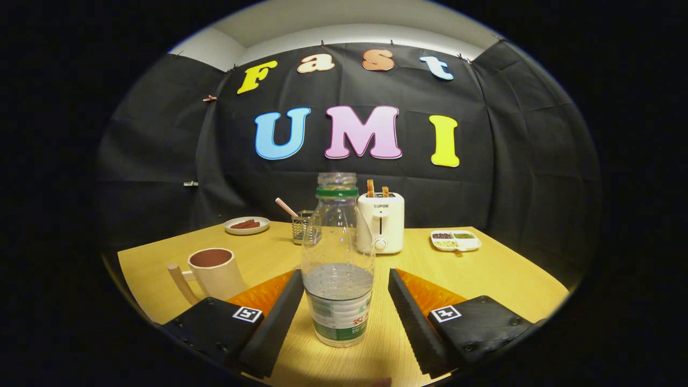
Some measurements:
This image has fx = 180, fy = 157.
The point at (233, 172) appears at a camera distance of 83.9 centimeters.
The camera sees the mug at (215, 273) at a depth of 14.4 centimeters.
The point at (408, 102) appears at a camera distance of 65.8 centimeters.
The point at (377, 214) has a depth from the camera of 38.1 centimeters.
